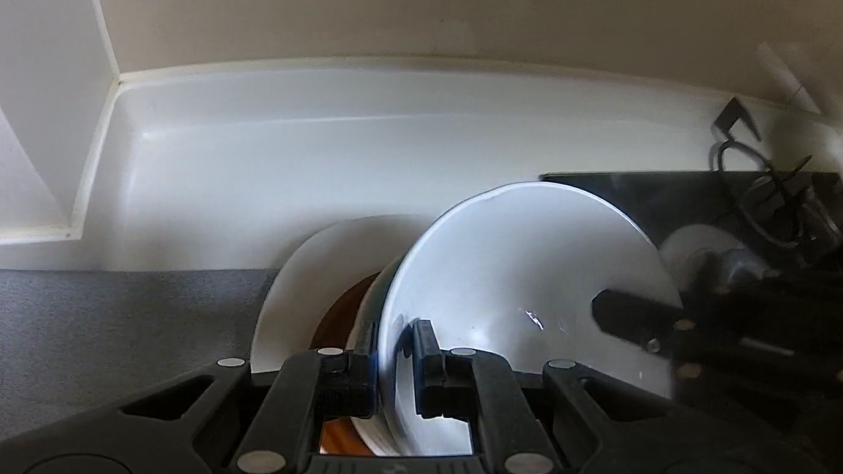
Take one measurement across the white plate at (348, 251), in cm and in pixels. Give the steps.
True span: about 3.7 cm
Edges: (297, 248), (341, 293)
Span in the image = sqrt((341 - 297)^2 + (293 - 248)^2) = 63 px
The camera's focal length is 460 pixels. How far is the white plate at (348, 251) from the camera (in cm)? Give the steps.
Depth = focal length * true span / span in the image = 460 * 3.7 / 63 = 27.0 cm
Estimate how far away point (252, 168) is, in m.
0.34
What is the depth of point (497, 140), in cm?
40.3
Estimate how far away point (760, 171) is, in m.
0.48
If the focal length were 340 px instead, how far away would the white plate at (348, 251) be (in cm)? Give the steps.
Depth = focal length * true span / span in the image = 340 * 3.7 / 63 = 20.0 cm
